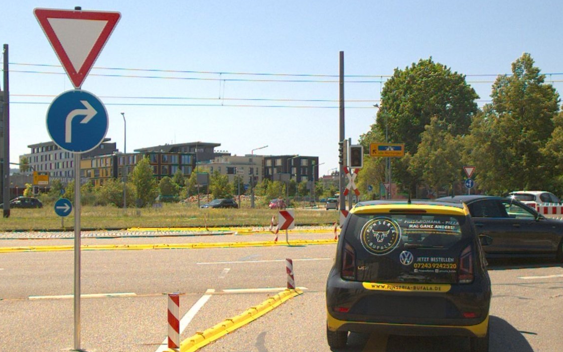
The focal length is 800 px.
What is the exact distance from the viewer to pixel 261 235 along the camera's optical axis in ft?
87.1

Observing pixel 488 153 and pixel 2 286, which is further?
pixel 488 153

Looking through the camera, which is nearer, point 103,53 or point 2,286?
point 103,53

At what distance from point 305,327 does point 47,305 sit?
3.87 metres

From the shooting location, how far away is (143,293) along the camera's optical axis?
1249 cm

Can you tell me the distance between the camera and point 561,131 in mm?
63724

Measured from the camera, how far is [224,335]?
28.6ft

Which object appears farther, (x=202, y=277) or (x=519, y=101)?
(x=519, y=101)

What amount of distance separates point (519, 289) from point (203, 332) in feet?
22.6

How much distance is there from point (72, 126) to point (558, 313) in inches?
264

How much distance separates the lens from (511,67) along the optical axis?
231ft

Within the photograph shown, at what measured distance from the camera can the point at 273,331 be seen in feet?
29.8

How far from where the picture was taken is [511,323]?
32.3ft

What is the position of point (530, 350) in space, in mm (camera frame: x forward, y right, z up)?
(8244, 2584, -1721)

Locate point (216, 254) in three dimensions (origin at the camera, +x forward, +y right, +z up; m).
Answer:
(19.19, -1.56, -1.79)

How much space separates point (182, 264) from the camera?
16843 mm

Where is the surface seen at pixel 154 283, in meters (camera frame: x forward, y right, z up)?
(13.67, -2.17, -1.75)

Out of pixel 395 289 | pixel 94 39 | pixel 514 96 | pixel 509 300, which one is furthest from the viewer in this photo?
pixel 514 96

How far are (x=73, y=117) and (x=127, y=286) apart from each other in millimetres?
5643

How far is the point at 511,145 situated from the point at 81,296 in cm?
6320

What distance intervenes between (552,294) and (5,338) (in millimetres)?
8337

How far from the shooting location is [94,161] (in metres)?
8.50

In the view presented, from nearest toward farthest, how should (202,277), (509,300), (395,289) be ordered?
(395,289), (509,300), (202,277)
